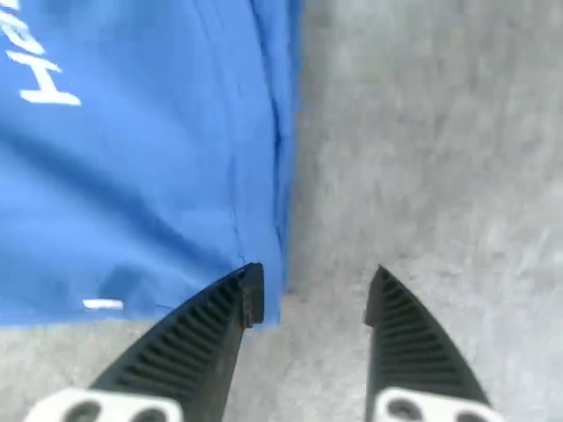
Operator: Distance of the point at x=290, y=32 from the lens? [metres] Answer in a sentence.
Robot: The point at x=290, y=32 sits 0.146 m from the camera.
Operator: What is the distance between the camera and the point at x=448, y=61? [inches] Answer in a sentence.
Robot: The z-distance from the camera to the point at x=448, y=61 is 6.1 in.
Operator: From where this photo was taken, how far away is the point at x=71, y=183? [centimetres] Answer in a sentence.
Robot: In camera coordinates, the point at x=71, y=183 has a depth of 16.1 cm.
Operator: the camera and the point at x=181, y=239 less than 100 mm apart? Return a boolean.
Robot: false
